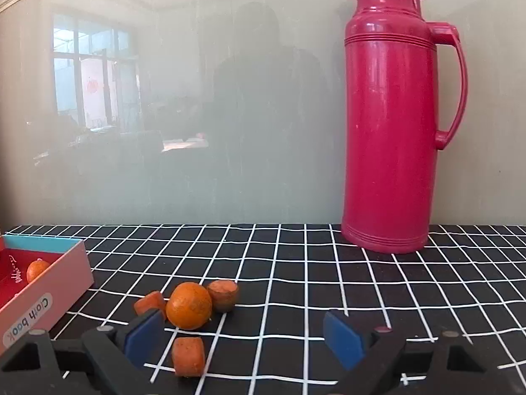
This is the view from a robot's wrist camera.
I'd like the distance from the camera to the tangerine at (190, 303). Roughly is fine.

Approximately 0.24 m.

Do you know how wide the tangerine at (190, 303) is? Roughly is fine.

Approximately 0.04 m.

